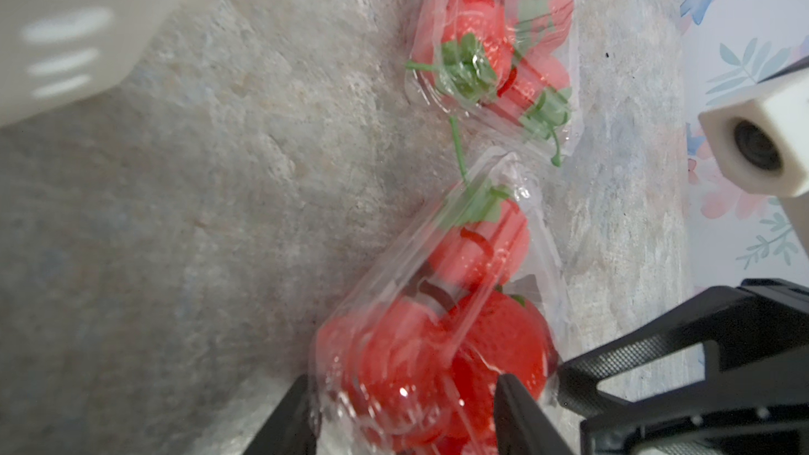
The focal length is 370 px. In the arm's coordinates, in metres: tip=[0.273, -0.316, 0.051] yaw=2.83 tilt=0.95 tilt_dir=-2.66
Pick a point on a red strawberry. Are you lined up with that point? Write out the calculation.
Red strawberry: at (396, 380)
Spot straight below the gripper: (399, 384)
Error right in the image ~ 0.000 m
Error up in the image ~ 0.001 m
Image right, in the arm's axes = (cos(yaw), sin(yaw)) = (cos(2.83), sin(2.83)) = (-0.952, 0.307)
Image up, in the arm's axes = (-sin(yaw), cos(yaw)) = (-0.307, -0.952)
Move = error right * image right + error up * image up = 0.000 * (-0.952, 0.307) + 0.001 * (-0.307, -0.952) = (0.000, -0.001) m
Goal = tip + move = (0.273, -0.316) + (0.000, -0.001) = (0.273, -0.317) m
Distance to move = sqrt(0.000**2 + (-0.001)**2) = 0.001 m
Lined up (within 0.02 m)? 0.001 < 0.02, so yes
